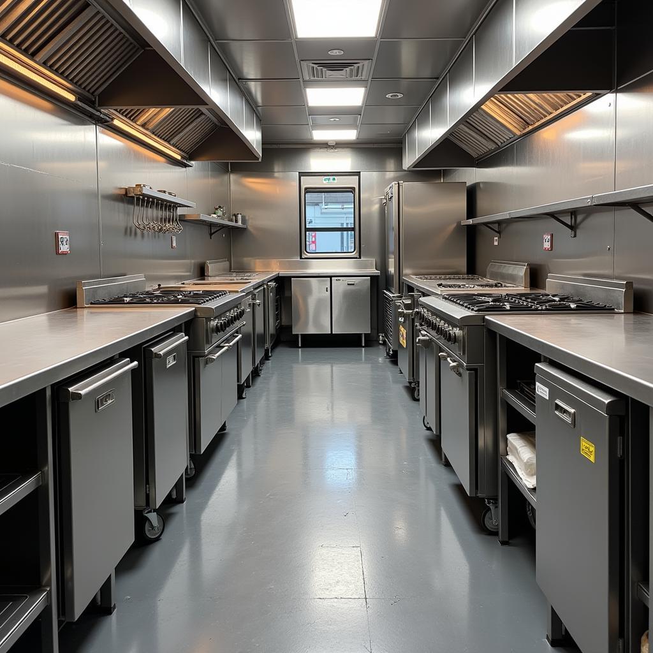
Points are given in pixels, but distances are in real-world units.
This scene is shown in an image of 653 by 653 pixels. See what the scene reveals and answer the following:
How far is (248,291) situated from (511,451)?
298cm

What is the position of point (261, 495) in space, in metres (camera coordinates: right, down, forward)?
(-0.31, 0.80, 3.01)

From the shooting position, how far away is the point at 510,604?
204cm

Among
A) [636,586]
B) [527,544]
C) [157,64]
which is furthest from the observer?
[157,64]

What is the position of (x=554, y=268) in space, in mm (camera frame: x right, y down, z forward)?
(1375, -352, 3844)

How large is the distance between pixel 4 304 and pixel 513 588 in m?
2.17

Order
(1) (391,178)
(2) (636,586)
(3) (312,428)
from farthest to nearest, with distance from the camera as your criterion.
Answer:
1. (1) (391,178)
2. (3) (312,428)
3. (2) (636,586)

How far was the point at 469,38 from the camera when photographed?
12.8ft

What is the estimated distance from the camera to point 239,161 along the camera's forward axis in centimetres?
556

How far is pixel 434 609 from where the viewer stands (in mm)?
2006

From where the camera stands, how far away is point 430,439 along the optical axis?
397cm

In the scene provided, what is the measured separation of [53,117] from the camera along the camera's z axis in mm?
2945

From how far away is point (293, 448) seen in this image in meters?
3.74

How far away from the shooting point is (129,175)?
3.99 m

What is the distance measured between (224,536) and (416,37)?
10.5 feet

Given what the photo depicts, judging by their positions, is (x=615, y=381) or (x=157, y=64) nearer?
(x=615, y=381)

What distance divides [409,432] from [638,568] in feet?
9.18

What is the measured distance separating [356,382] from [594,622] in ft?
13.9

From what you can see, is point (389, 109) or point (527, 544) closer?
point (527, 544)

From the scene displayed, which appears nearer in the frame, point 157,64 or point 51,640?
point 51,640

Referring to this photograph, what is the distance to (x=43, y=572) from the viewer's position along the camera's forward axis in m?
1.52

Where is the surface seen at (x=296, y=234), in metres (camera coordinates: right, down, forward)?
(-0.39, -1.20, 8.37)

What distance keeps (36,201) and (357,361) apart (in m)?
4.45
